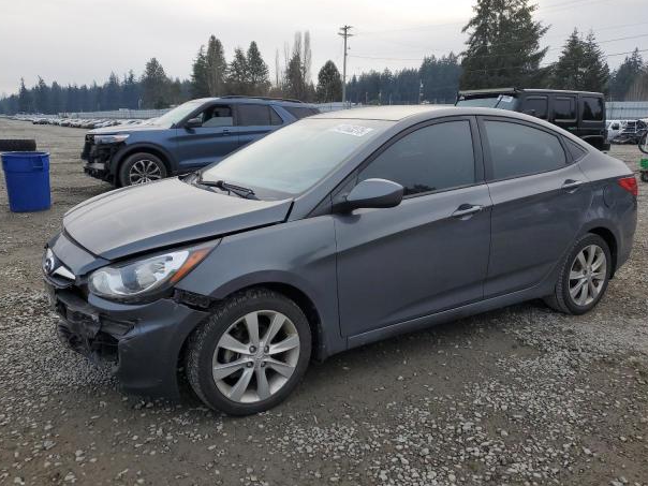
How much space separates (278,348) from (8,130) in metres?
63.7

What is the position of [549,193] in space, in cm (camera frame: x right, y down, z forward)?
(165, -36, 392)

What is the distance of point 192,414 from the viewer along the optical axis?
2894 millimetres

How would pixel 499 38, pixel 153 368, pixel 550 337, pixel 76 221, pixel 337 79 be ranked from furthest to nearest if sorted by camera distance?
pixel 337 79, pixel 499 38, pixel 550 337, pixel 76 221, pixel 153 368

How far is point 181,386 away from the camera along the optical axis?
9.69 ft

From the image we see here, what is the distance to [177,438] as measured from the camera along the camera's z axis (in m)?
2.70

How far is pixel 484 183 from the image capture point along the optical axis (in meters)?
3.66

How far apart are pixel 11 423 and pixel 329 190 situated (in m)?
2.11

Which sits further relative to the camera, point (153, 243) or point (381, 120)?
point (381, 120)

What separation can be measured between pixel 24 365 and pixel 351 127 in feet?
8.64

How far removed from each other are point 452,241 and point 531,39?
52.5 meters

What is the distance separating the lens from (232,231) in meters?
2.79

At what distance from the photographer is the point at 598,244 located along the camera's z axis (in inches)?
168

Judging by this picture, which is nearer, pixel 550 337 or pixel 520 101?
pixel 550 337

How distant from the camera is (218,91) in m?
74.5

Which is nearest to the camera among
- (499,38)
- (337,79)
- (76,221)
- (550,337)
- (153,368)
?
(153,368)

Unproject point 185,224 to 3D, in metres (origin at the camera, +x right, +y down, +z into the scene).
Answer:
(-0.73, -0.10, 2.81)

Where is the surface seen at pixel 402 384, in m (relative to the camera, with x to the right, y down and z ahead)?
(0.48, 0.86, 3.25)

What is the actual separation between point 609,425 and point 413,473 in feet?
3.92

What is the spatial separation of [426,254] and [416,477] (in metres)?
1.35

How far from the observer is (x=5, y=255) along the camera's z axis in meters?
5.77

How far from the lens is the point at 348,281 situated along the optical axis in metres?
3.05

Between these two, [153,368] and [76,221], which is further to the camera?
[76,221]
